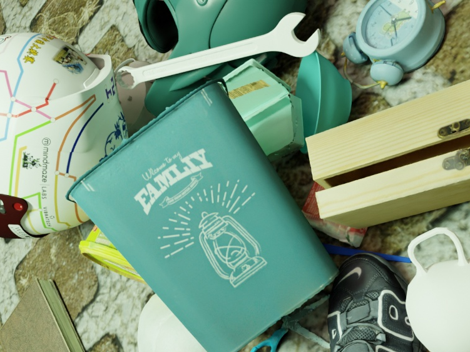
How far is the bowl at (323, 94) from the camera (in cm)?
67.1
